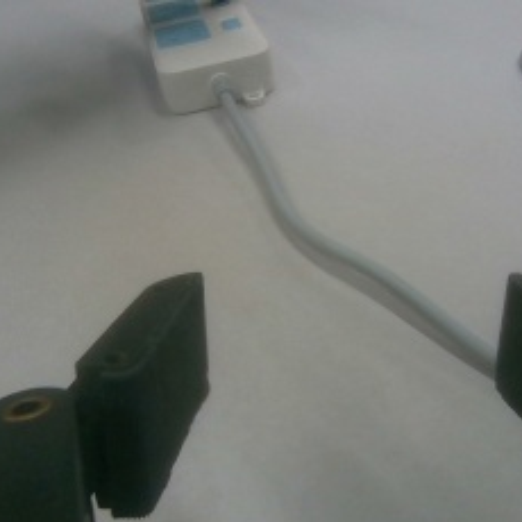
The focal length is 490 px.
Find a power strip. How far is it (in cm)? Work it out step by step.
Pixel: (205, 39)
Edges: (153, 58), (266, 43)
Apparent span = sqrt((266 - 153)^2 + (58 - 43)^2) = 114 px
Actual span: about 6.8 cm
Depth = focal length * actual span / apparent span = 490 * 6.8 / 114 = 29.2 cm
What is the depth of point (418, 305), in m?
0.197
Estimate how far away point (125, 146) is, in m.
0.286
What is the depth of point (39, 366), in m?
0.197
